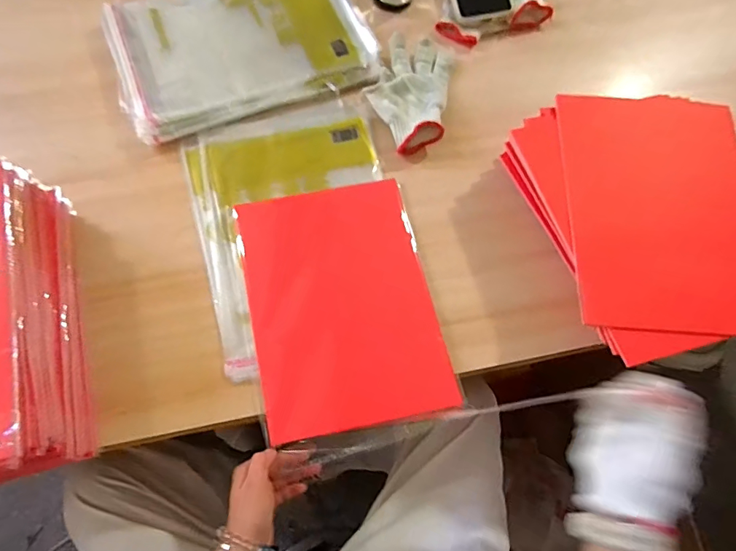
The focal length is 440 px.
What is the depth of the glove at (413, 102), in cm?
60.0
